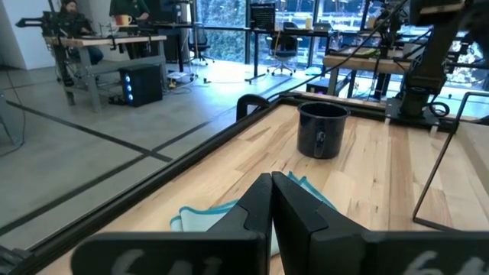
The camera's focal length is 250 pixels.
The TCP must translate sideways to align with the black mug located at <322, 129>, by 13.2 centimetres to the right.
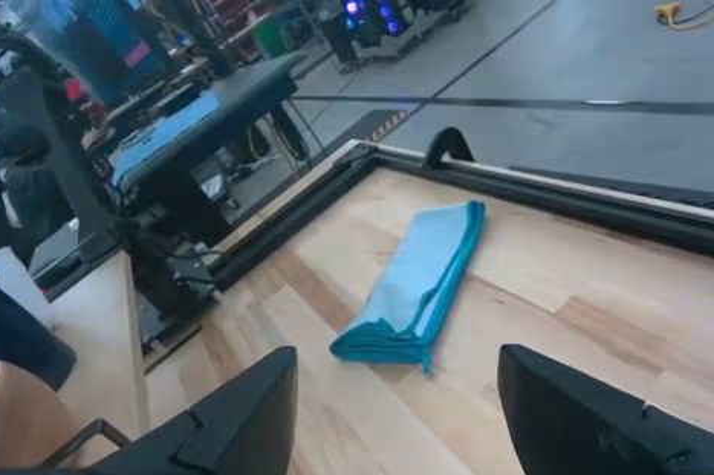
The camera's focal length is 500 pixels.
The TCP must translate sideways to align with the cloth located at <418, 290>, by 5.4 centimetres to the right.
